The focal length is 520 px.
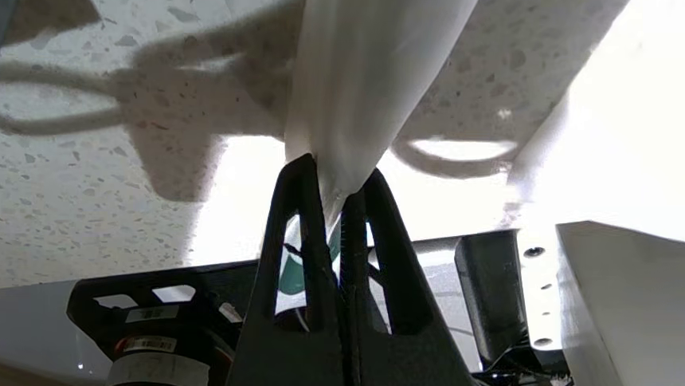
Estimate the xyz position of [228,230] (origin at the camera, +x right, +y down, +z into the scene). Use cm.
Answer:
(-3.9, 1.2, 17.2)

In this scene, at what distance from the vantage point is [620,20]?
0.337ft

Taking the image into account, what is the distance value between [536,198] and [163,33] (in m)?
0.113

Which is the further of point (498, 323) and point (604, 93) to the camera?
point (498, 323)

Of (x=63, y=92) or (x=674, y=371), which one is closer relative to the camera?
(x=63, y=92)

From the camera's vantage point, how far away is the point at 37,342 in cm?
117.6

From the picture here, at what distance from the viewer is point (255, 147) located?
13.3 cm

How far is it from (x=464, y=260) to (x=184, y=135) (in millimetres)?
197

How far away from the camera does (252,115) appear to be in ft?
0.400

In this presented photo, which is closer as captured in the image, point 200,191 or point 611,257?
point 200,191

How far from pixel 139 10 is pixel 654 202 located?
141 mm

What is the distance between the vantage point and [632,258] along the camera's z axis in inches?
9.45

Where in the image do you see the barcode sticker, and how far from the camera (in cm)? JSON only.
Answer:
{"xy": [150, 343], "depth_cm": 32.8}

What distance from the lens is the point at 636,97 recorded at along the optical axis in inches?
4.71

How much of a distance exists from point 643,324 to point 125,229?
20.4 centimetres

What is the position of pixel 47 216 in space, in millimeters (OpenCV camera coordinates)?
(-98, 8, 161)

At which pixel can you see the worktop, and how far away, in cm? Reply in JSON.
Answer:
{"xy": [94, 167], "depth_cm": 13.9}

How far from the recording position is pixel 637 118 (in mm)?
125

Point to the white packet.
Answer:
[390,25]

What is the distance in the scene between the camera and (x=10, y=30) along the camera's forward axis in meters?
0.097
